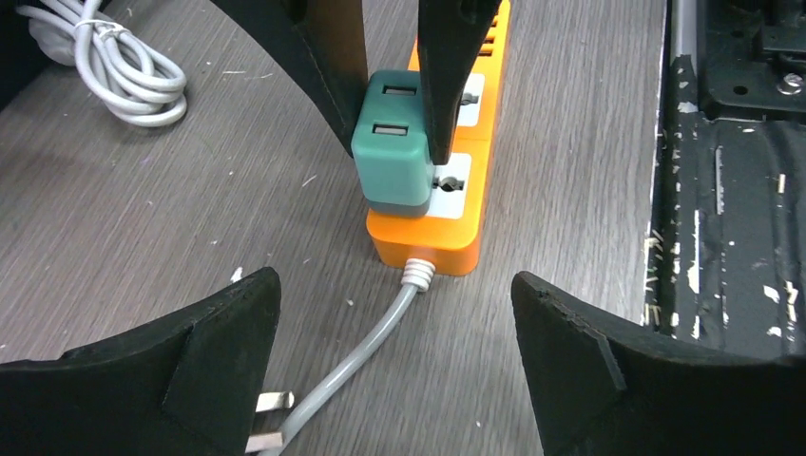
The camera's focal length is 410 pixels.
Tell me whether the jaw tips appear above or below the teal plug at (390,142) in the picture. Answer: Below
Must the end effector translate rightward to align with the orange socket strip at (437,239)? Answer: Yes
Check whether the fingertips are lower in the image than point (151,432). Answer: No
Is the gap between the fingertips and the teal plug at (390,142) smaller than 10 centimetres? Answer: Yes
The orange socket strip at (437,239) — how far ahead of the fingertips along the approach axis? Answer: Roughly 2 centimetres
